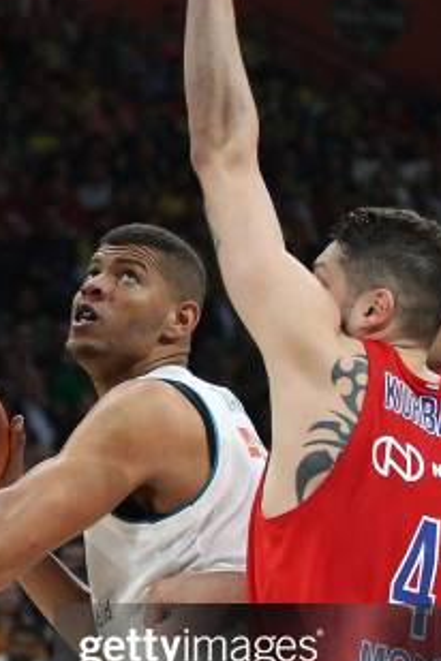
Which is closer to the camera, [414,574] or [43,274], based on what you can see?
[414,574]

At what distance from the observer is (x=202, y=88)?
7.72 m

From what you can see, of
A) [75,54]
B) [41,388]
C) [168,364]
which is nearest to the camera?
[168,364]

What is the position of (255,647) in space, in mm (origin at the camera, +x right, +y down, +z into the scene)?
(64, 573, 7895)

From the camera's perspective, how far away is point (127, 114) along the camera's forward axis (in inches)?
1468

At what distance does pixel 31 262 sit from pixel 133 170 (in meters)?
4.43

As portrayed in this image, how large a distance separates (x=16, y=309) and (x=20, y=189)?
3.40 m

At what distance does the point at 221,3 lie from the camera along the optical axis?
7805mm

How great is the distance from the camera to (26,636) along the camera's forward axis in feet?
72.4

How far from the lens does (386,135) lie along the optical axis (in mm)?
41842

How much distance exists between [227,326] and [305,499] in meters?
24.9

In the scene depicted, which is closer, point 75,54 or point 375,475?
point 375,475

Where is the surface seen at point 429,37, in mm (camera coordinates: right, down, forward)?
(2212, -3108, 46461)

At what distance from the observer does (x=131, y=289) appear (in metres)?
9.24

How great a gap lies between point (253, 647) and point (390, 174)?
31857mm

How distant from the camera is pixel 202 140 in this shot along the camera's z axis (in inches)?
303

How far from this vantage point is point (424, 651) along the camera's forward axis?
7.45 metres

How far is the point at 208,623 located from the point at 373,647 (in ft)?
3.14

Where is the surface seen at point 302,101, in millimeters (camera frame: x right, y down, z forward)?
(768, -2136, 40842)

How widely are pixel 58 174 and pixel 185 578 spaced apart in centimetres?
2667

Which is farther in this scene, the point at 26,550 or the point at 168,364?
the point at 168,364

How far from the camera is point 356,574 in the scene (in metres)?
7.29

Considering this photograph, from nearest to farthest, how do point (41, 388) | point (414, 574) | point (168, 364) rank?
1. point (414, 574)
2. point (168, 364)
3. point (41, 388)
